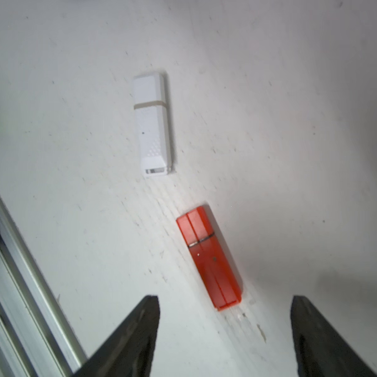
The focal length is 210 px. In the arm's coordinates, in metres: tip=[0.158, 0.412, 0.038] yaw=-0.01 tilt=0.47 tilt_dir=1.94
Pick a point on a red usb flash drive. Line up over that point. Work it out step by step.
Red usb flash drive: at (209, 257)
Going straight down, the gripper lands at: (227, 285)
Error right in the picture ≈ -0.009 m
Error up in the picture ≈ 0.014 m
Picture right, in the arm's axes = (cos(yaw), sin(yaw)) = (cos(-0.01), sin(-0.01)) = (1.000, -0.010)
Picture up, in the arm's axes = (-sin(yaw), cos(yaw)) = (0.010, 1.000)
Move = error right · picture right + error up · picture up = -0.009 · (1.000, -0.010) + 0.014 · (0.010, 1.000) = (-0.009, 0.014) m
New position = tip + move = (0.158, 0.412) + (-0.009, 0.014) = (0.149, 0.426) m
Length of the move = √((-0.009)² + 0.014²) = 0.017 m
Lined up already (within 0.02 m)? 0.017 < 0.02, so yes
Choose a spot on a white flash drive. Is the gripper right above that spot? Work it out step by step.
White flash drive: at (153, 123)
Going straight down, the gripper lands at: (227, 285)
Error right in the picture ≈ -0.042 m
Error up in the picture ≈ 0.083 m
Picture right, in the arm's axes = (cos(yaw), sin(yaw)) = (cos(-0.01), sin(-0.01)) = (1.000, -0.010)
Picture up, in the arm's axes = (-sin(yaw), cos(yaw)) = (0.010, 1.000)
Move = error right · picture right + error up · picture up = -0.042 · (1.000, -0.010) + 0.083 · (0.010, 1.000) = (-0.041, 0.083) m
New position = tip + move = (0.158, 0.412) + (-0.041, 0.083) = (0.117, 0.495) m
Length of the move = √((-0.041)² + 0.083²) = 0.093 m
Lined up (within 0.02 m)? 0.093 ≥ 0.02, so no
